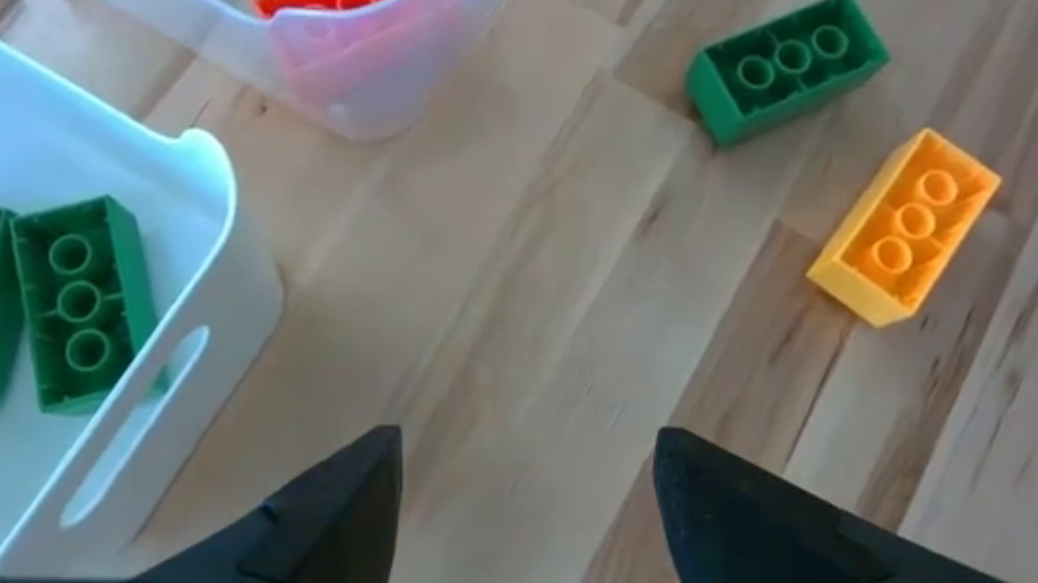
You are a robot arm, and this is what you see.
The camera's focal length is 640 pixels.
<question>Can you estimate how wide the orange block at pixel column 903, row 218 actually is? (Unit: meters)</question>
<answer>0.036 m</answer>
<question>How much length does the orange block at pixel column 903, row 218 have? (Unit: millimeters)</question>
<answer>68 mm</answer>
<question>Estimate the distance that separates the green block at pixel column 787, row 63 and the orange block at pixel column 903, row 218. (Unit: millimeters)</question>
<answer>71 mm</answer>
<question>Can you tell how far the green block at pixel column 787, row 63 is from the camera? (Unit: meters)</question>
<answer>0.236 m</answer>
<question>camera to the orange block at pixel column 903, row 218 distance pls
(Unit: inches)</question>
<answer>8.9 in</answer>
